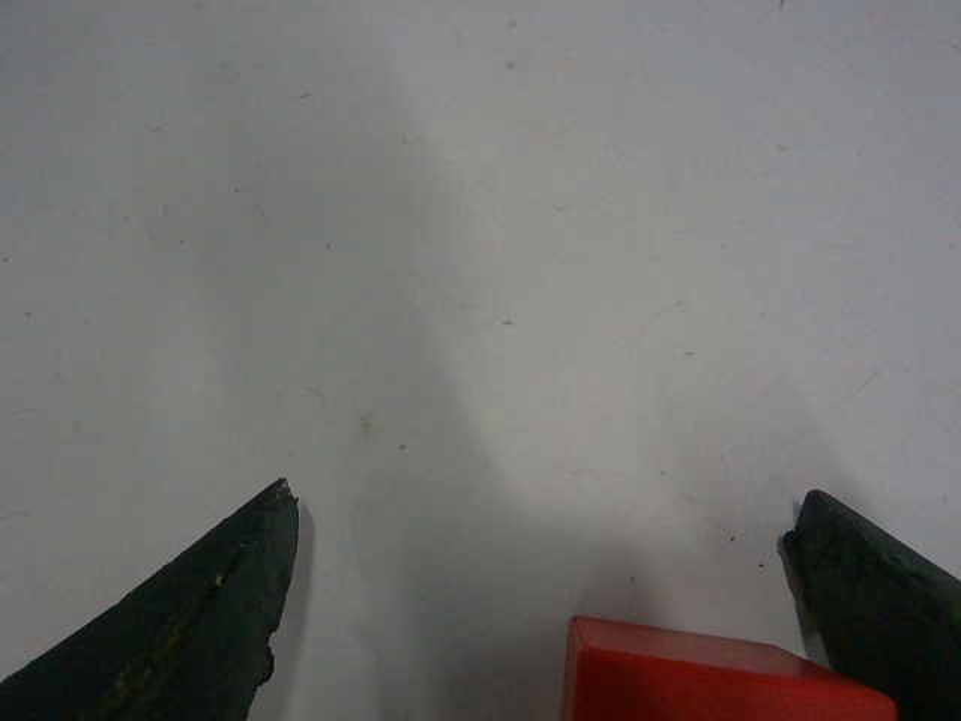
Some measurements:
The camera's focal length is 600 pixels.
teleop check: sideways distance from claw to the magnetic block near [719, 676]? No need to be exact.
2cm right, more or less.
